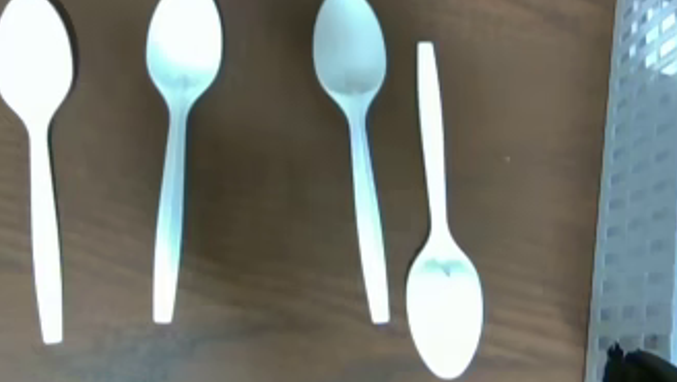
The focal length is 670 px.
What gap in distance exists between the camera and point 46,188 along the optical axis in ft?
1.012

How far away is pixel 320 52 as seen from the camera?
34.2 centimetres

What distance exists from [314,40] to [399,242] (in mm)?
112

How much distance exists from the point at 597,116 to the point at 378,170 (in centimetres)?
12.5

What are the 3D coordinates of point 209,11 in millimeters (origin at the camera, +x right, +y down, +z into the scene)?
(-66, -91, 332)

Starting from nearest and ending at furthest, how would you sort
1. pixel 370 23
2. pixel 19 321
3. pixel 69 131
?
1. pixel 19 321
2. pixel 69 131
3. pixel 370 23

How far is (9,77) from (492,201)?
24.7 cm

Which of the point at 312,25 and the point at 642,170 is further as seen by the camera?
the point at 312,25

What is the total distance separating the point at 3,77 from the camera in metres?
0.310

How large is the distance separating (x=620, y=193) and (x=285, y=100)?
16.9cm

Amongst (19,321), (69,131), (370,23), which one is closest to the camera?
(19,321)

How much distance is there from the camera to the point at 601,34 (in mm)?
380

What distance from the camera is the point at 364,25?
0.344 metres

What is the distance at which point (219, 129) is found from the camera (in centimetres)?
33.0

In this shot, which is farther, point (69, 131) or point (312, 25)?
point (312, 25)

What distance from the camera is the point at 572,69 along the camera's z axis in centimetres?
37.2

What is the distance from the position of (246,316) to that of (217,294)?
0.017 meters

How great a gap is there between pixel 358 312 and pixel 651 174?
0.145 m

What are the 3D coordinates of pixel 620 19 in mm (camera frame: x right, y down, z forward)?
(154, -94, 375)

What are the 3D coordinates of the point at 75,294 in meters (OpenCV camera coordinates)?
(-0.121, 0.047, 0.302)

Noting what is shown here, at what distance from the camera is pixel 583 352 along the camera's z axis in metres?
0.339

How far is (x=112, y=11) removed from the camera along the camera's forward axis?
33.3 cm

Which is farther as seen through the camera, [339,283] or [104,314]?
[339,283]
